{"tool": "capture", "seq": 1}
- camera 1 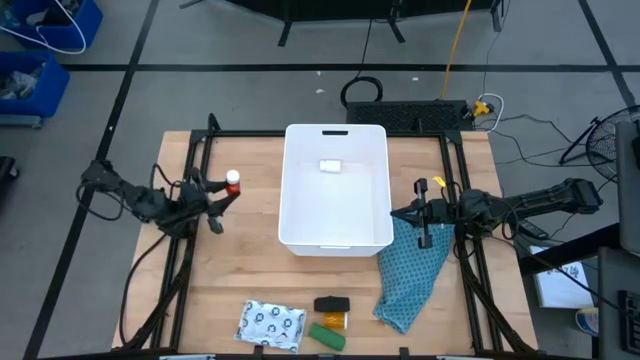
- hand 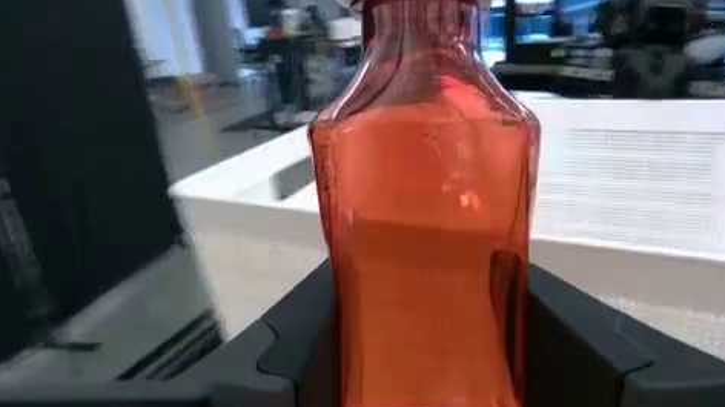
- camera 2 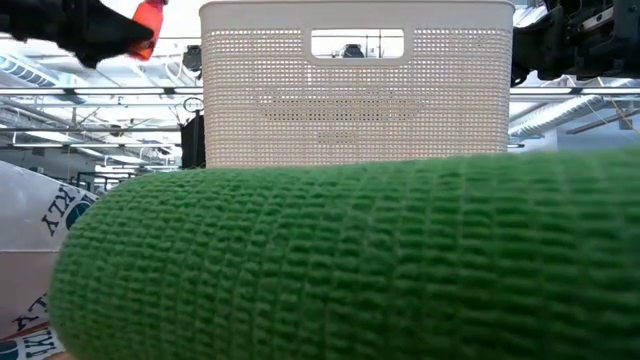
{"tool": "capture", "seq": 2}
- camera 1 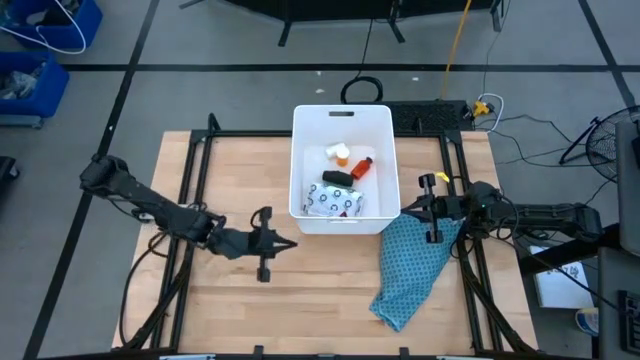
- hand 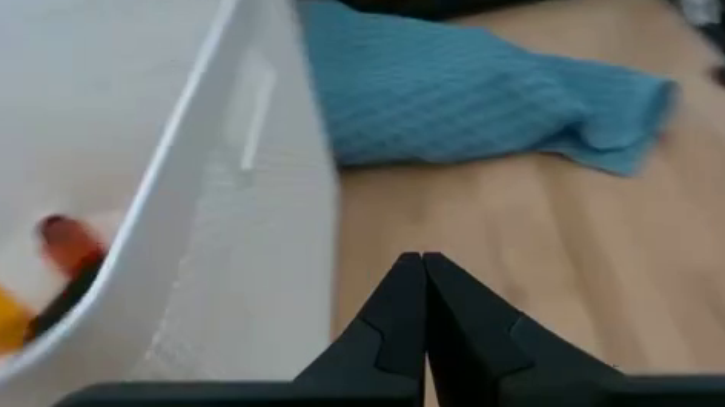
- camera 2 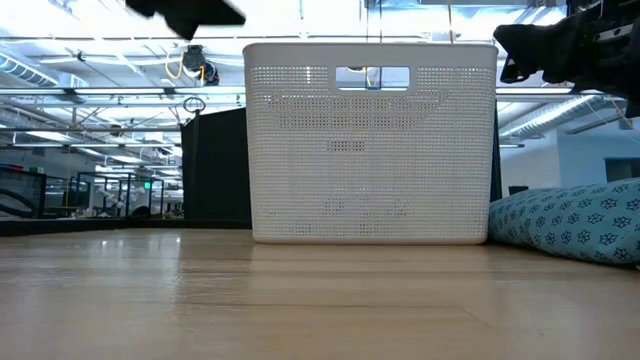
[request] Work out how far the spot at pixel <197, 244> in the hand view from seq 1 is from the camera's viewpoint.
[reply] 32.5 cm
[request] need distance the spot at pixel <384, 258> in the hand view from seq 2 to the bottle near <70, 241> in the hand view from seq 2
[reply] 26.2 cm
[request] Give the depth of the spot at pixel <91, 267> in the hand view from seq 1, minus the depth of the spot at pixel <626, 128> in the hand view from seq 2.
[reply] 175.7 cm
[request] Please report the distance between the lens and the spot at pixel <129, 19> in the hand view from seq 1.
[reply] 227.5 cm
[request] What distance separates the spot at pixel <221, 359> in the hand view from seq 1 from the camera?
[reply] 6.4 cm
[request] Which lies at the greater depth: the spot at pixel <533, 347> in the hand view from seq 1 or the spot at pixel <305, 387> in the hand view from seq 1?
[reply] the spot at pixel <533, 347> in the hand view from seq 1
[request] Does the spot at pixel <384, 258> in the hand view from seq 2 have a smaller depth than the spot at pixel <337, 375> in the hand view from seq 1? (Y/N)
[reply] N
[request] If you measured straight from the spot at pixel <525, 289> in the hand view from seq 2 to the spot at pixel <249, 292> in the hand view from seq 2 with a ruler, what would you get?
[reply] 20.5 cm
